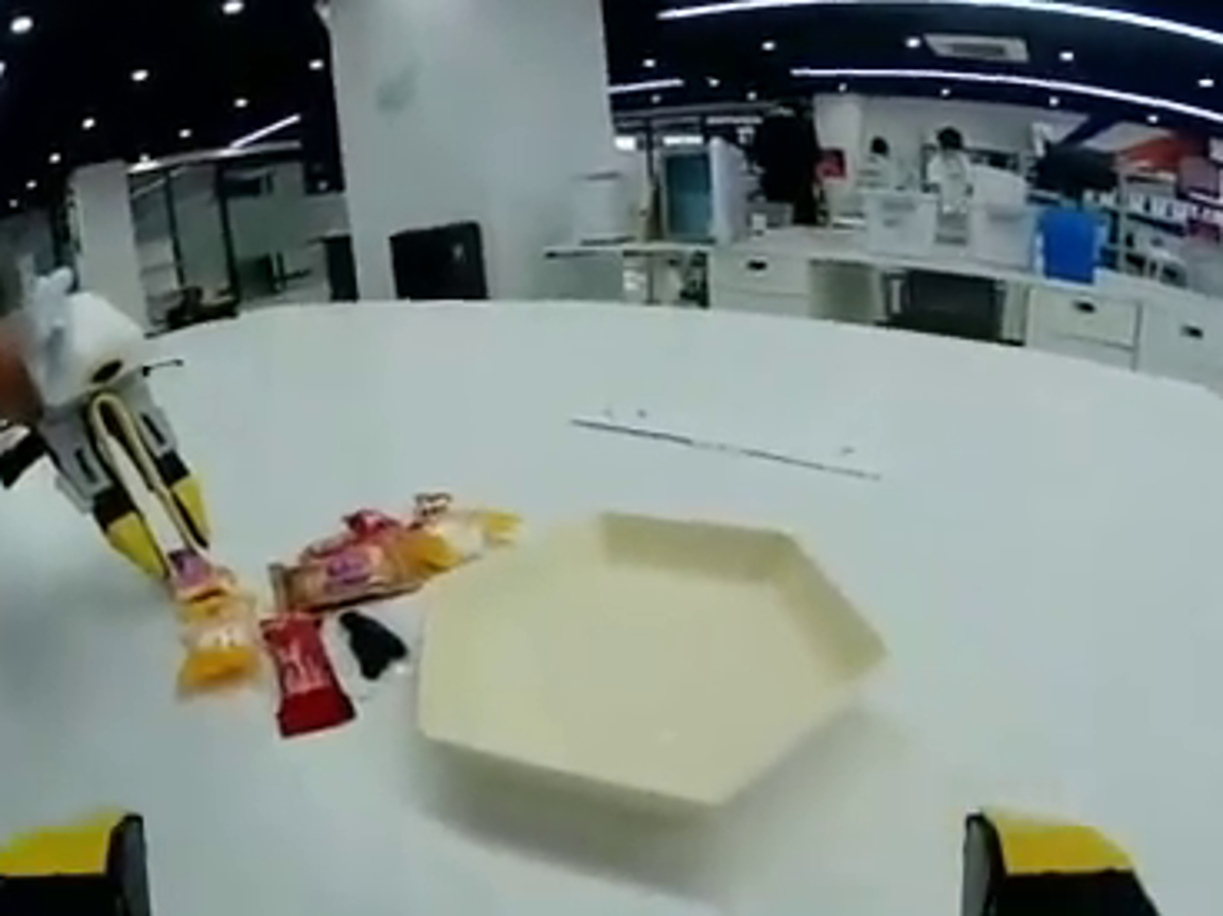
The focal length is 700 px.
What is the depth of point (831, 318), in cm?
246.2
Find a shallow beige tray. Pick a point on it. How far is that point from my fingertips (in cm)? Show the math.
Where the fingertips would meet: at (616, 802), depth ≈ 12.8 cm
Shallow beige tray: at (641, 657), depth ≈ 33.1 cm
Forward = object depth − fingertip depth = 33.1 − 12.8 = 20.3 cm
Right of the fingertips ≈ 2.9 cm
Down from the fingertips ≈ 1.3 cm
Total distance = √(forward² + right² + down²) = √(20.3² + 2.9² + 1.3²) = 20.5 cm
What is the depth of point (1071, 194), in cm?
403.5
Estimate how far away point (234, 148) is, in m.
4.927
